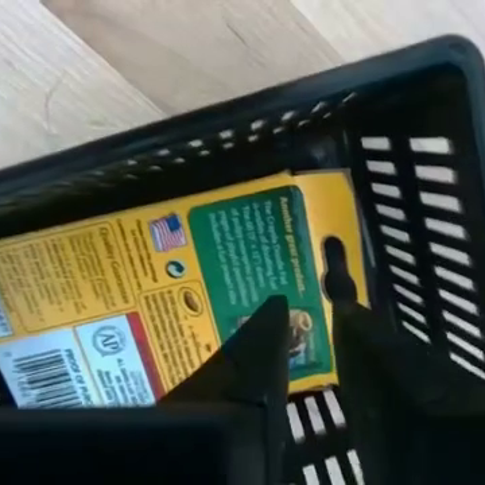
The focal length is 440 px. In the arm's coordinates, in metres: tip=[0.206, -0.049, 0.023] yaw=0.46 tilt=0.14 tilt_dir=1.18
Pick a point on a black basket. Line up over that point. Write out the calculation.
Black basket: pixel (437, 202)
Where the gripper would land: (300, 281)
Offset right in the image: about 0.030 m
Offset up in the image: about 0.027 m
Image right, in the arm's axes = (cos(yaw), sin(yaw)) = (cos(0.46), sin(0.46)) = (0.896, 0.444)
Image up, in the arm's axes = (-sin(yaw), cos(yaw)) = (-0.444, 0.896)
Move = offset right * image right + offset up * image up = 0.030 * (0.896, 0.444) + 0.027 * (-0.444, 0.896) = (0.015, 0.038) m
Goal = tip + move = (0.206, -0.049) + (0.015, 0.038) = (0.221, -0.011) m
Distance to move = sqrt(0.015^2 + 0.038^2) = 0.041 m
Lined up to begin with (within 0.02 m)? 0.041 >= 0.02, so no
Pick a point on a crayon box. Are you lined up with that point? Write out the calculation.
Crayon box: pixel (155, 303)
Where the gripper would land: (300, 281)
Offset right in the image: about -0.043 m
Offset up in the image: about -0.006 m
Image right, in the arm's axes = (cos(yaw), sin(yaw)) = (cos(0.46), sin(0.46)) = (0.896, 0.444)
Image up, in the arm's axes = (-sin(yaw), cos(yaw)) = (-0.444, 0.896)
Move = offset right * image right + offset up * image up = -0.043 * (0.896, 0.444) + (-0.006) * (-0.444, 0.896) = (-0.036, -0.024) m
Goal = tip + move = (0.206, -0.049) + (-0.036, -0.024) = (0.170, -0.073) m
Distance to move = sqrt((-0.036)^2 + (-0.024)^2) = 0.043 m
Lined up (within 0.02 m)? 0.043 >= 0.02, so no
